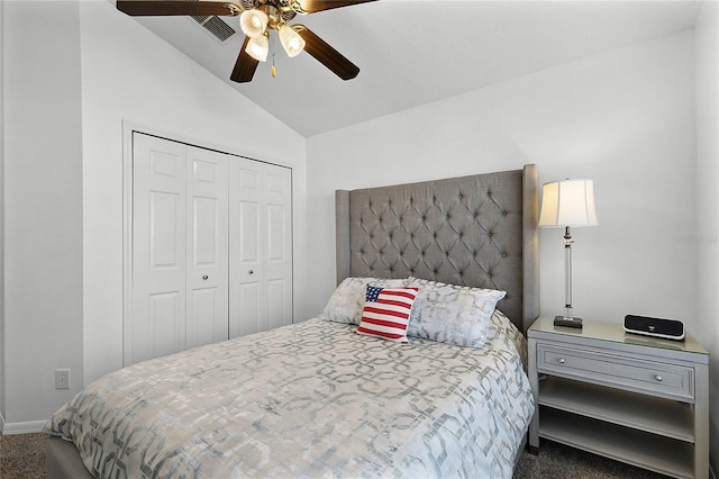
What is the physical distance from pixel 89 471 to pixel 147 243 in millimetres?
1542

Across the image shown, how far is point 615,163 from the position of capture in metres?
1.95

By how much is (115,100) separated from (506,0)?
2520 millimetres

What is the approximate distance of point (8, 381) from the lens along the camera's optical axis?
2104 millimetres

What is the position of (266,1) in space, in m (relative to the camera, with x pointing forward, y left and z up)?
(1.41, 0.39, 1.01)

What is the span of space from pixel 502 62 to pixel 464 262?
4.38 feet

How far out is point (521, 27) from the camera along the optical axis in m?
1.89

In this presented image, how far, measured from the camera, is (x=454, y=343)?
183cm

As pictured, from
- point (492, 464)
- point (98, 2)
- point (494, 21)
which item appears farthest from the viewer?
point (98, 2)

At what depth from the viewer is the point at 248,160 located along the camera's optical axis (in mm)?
2986

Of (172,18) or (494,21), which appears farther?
(172,18)

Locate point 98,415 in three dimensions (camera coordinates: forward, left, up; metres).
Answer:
(1.24, 0.98, -0.66)

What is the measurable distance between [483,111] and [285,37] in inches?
60.0

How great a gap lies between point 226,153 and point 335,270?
142cm

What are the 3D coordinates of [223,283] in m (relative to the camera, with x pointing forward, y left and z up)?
(2.79, 1.15, -0.37)

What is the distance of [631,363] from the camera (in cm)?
155

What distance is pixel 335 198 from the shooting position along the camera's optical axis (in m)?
3.08

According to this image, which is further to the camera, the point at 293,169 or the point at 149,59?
the point at 293,169

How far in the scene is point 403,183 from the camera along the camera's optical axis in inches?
108

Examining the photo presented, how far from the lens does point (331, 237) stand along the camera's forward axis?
3.24m

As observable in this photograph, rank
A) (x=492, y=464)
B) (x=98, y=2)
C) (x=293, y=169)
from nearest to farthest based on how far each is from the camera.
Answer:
(x=492, y=464)
(x=98, y=2)
(x=293, y=169)

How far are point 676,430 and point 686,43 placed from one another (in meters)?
1.95

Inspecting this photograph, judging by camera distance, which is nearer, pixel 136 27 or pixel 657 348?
pixel 657 348
